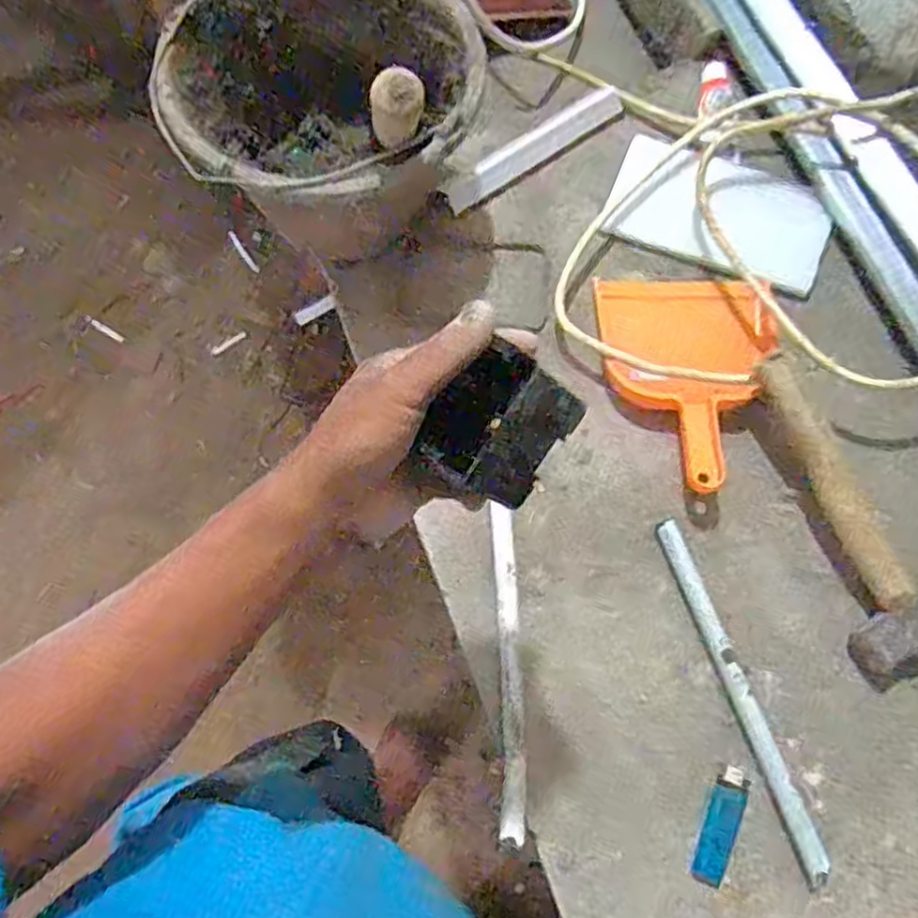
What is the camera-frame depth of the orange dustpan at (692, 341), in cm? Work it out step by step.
Edge pixels: (696, 281), (696, 495)
Actual span across the line of sight ≈ 19.5 cm
Span in pixels = 495 - 281 = 214 px
Focal length ≈ 710 px
Distance from the camera = focal length * actual span / span in pixels = 710 * 19.5 / 214 = 64.7 cm
